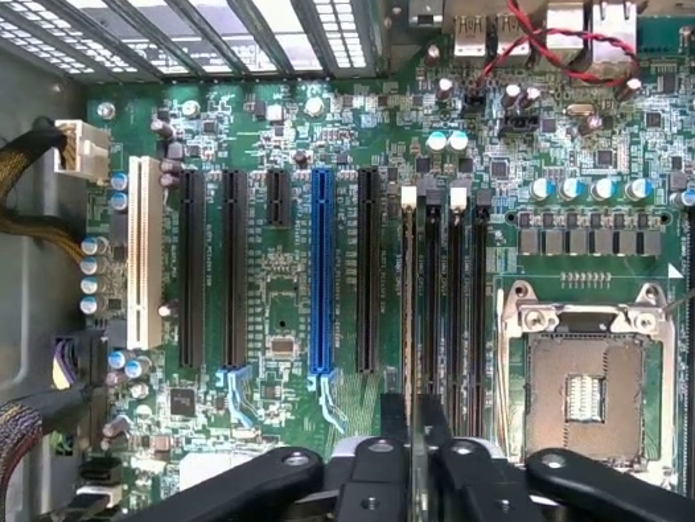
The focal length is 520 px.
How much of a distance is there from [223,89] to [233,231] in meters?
0.068

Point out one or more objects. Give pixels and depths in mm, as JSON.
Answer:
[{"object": "CPU socket", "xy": [584, 395], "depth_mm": 224}, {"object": "ram", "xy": [407, 323], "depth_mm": 231}]

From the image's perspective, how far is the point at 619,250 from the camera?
220 mm

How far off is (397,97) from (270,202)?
0.247 ft

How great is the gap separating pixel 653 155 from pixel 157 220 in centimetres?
22.5

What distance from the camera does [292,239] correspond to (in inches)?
9.54

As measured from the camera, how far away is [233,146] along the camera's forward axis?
0.806 ft

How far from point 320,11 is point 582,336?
17.0 cm

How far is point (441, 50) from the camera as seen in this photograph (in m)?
0.232

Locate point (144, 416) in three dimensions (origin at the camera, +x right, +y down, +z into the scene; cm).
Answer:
(-9.6, 7.4, 25.0)

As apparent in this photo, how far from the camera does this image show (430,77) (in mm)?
235

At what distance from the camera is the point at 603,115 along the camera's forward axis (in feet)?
0.740

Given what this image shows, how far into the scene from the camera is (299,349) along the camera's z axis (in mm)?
242

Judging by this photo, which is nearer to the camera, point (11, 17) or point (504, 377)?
point (11, 17)

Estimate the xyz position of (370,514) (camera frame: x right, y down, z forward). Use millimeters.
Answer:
(4, 41, 83)

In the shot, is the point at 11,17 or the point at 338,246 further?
the point at 338,246

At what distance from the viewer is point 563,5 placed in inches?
7.86
